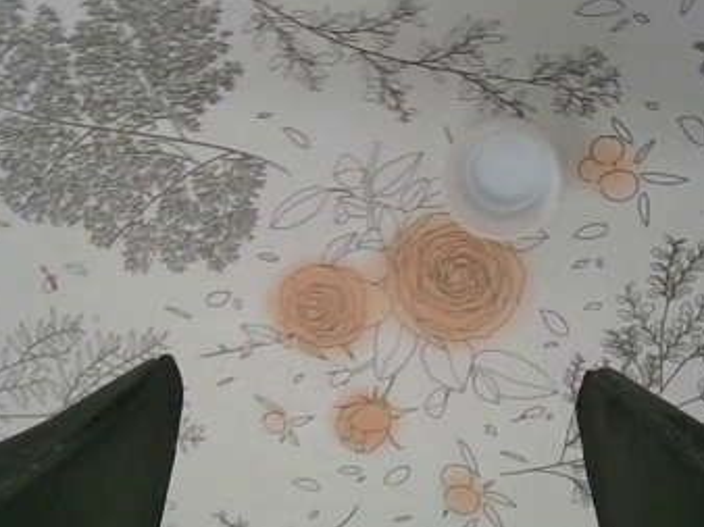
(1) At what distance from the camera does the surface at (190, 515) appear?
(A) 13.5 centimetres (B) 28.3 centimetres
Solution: (B)
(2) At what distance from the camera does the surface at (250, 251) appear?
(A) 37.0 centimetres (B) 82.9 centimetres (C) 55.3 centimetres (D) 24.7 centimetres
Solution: (D)
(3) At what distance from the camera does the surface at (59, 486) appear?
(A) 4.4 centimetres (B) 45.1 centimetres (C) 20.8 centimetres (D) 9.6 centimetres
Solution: (D)
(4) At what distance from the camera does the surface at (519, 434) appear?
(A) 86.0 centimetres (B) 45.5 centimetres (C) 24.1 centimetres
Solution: (C)
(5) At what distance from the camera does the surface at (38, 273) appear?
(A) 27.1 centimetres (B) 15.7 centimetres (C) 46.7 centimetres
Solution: (A)
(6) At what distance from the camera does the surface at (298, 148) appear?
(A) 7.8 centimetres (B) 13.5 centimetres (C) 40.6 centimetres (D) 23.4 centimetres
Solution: (D)
